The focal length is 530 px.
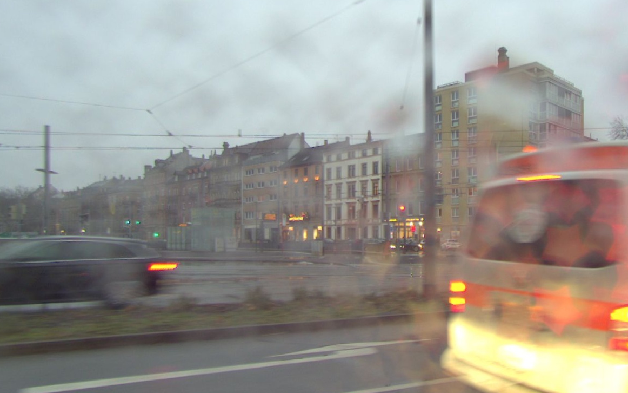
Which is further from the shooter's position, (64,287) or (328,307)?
(64,287)

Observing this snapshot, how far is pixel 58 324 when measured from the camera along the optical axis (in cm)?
772

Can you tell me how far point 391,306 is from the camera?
30.7 ft

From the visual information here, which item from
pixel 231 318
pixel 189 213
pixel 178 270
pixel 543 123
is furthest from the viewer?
pixel 543 123

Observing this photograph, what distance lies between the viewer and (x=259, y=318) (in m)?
7.93

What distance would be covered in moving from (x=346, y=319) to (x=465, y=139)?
70573 mm

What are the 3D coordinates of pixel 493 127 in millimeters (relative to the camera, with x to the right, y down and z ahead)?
(24520, -8996, 71514)

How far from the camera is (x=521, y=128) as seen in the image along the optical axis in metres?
69.0

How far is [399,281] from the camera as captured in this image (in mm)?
12712

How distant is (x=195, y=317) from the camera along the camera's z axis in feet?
27.2

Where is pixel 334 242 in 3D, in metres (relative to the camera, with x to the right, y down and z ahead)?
(1.99, 4.31, 51.35)

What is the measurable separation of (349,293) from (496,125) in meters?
65.5

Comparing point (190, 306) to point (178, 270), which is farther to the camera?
point (178, 270)

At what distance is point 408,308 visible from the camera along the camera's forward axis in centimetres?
899

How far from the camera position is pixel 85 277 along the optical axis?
428 inches

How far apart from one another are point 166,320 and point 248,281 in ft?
5.84

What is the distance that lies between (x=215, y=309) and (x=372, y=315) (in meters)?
2.81

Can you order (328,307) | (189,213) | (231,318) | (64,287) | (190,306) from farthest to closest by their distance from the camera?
(189,213), (64,287), (190,306), (328,307), (231,318)

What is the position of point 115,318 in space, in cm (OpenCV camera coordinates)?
(-300, 178, 823)

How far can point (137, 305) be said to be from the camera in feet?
32.8

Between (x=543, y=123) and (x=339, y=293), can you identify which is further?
(x=543, y=123)

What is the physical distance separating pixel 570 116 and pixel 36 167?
27.3 metres

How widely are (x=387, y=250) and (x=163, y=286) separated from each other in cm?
2481
